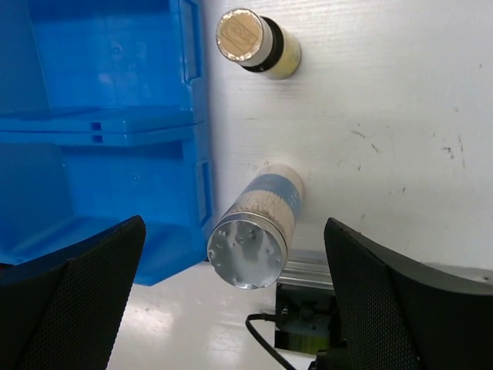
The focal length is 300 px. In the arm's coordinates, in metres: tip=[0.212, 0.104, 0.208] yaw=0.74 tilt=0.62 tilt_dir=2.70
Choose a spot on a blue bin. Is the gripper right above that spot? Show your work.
Blue bin: pixel (105, 127)
Going straight down, the gripper lands at: (289, 149)
Gap right in the image ~ -0.141 m
Gap up in the image ~ 0.031 m
Image right, in the arm's axes = (cos(yaw), sin(yaw)) = (cos(0.74), sin(0.74)) = (0.738, 0.674)
Image up, in the arm's axes = (-sin(yaw), cos(yaw)) = (-0.674, 0.738)
Move = gap right * image right + gap up * image up = -0.141 * (0.738, 0.674) + 0.031 * (-0.674, 0.738) = (-0.125, -0.072) m
Target = tip + move = (0.212, 0.104) + (-0.125, -0.072) = (0.087, 0.032) m
Distance to move = sqrt((-0.125)**2 + (-0.072)**2) = 0.144 m
Lined up (within 0.02 m)? 0.144 >= 0.02, so no
